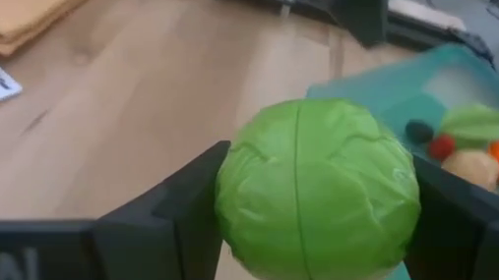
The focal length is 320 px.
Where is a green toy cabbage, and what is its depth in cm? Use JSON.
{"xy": [319, 207], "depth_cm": 6.6}
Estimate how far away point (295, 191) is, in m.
0.07
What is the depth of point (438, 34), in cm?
50.4
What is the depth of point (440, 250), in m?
0.07
